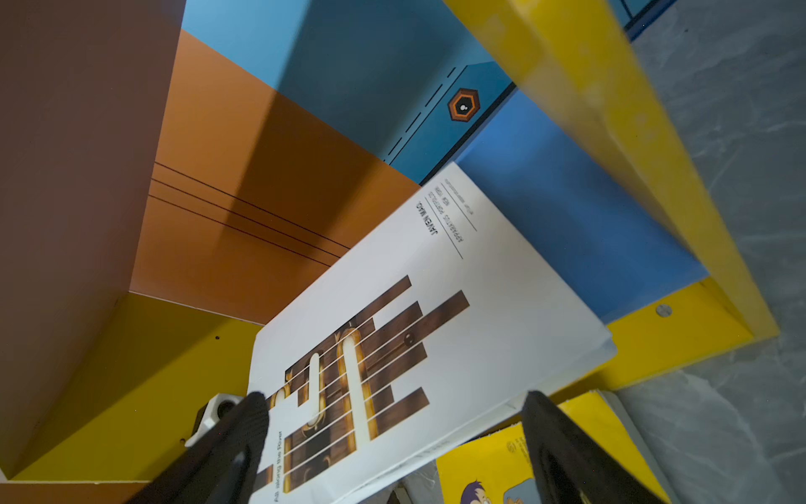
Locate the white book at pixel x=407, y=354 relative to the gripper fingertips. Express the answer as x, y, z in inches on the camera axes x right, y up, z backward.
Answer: (0.4, -0.6, -3.3)
